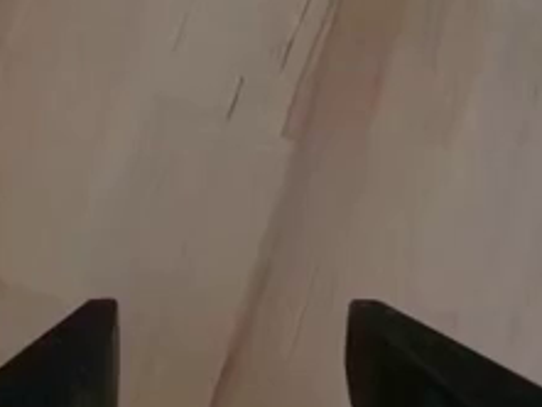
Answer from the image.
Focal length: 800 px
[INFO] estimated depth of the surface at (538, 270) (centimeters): 24
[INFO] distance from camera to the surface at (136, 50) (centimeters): 24
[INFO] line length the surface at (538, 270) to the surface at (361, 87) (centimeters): 7
